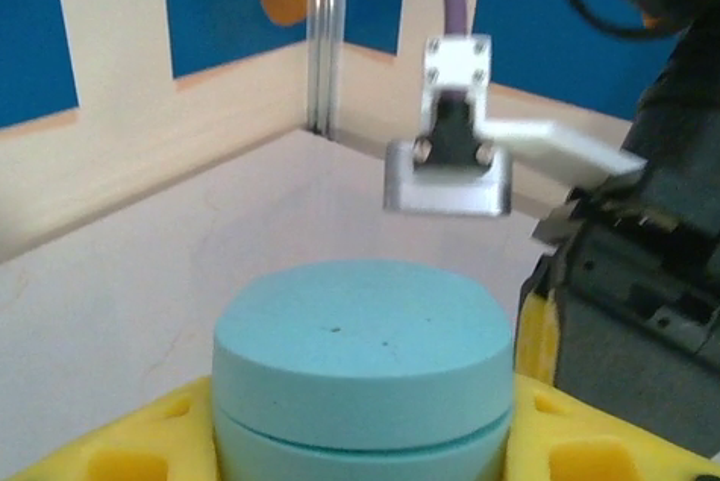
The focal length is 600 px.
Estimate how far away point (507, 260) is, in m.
0.659
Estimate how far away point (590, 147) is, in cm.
17.4
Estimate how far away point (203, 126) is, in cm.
79.4
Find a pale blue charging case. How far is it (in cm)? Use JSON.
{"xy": [363, 374], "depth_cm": 6.1}
